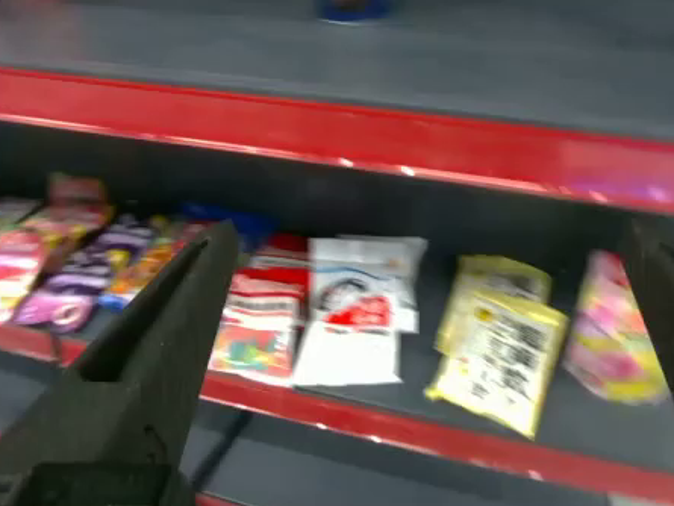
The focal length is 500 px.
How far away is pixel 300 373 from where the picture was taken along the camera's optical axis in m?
0.656

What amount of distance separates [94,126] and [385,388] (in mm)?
431

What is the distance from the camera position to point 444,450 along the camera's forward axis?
1.982ft

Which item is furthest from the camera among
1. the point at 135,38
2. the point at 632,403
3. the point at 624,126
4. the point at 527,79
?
the point at 632,403

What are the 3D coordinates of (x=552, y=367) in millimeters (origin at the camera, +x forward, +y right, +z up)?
(628, 284, -151)

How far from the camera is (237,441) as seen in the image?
103.7 centimetres

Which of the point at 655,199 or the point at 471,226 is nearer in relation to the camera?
the point at 655,199

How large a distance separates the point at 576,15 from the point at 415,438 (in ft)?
1.639

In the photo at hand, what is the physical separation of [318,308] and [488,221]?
0.284 m

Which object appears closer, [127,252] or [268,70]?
[268,70]

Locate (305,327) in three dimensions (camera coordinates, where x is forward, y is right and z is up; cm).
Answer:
(70.0, -4.0, -10.5)

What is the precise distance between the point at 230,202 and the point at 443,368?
1.540ft

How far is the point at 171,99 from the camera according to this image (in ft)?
1.226

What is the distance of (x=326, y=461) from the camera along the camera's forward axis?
0.993 meters

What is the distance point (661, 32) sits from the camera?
401mm

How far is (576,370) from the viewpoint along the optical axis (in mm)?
607

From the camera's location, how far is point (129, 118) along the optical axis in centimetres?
39.3

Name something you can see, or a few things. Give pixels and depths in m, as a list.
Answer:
- bags (352,308): 0.681 m
